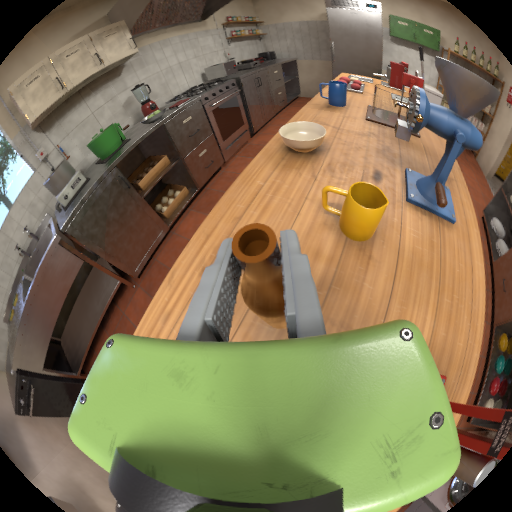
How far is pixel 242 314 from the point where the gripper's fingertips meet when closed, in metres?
0.216

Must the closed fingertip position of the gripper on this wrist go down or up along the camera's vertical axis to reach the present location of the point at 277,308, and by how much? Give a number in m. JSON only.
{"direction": "down", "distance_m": 0.056}

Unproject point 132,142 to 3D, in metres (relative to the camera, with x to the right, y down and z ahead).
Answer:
(-0.877, -0.806, 1.001)

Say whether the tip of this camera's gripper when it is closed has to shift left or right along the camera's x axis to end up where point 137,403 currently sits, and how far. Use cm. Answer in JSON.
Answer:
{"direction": "left", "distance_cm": 3.5}

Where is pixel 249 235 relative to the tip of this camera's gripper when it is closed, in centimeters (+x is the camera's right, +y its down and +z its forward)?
(-0.8, 0.1, -2.9)

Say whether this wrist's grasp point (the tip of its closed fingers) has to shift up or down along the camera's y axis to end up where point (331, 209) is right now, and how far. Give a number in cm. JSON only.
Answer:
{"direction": "up", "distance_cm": 8.0}

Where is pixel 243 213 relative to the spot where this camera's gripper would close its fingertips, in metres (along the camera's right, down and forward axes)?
(-0.033, -0.084, 0.287)

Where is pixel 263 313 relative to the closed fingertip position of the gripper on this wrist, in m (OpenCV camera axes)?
(0.002, 0.063, 0.014)

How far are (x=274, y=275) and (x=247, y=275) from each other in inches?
0.69

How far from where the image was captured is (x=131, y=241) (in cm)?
130.3

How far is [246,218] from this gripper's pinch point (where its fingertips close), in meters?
0.288

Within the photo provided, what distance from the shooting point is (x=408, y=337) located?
3.5cm

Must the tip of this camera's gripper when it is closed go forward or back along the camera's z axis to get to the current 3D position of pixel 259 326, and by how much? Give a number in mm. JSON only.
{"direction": "forward", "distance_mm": 165}

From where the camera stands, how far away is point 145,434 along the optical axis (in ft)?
0.084

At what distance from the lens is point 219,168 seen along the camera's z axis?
1.996 meters

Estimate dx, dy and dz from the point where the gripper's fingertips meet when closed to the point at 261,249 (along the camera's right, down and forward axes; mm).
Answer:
(-1, 9, -27)

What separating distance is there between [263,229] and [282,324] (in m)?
0.145

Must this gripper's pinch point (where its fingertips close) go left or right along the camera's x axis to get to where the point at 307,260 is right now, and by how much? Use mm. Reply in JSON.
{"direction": "right", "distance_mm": 21}

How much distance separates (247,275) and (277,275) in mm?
20

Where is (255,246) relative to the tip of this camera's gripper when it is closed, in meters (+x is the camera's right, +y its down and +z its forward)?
(-0.005, 0.007, -0.025)
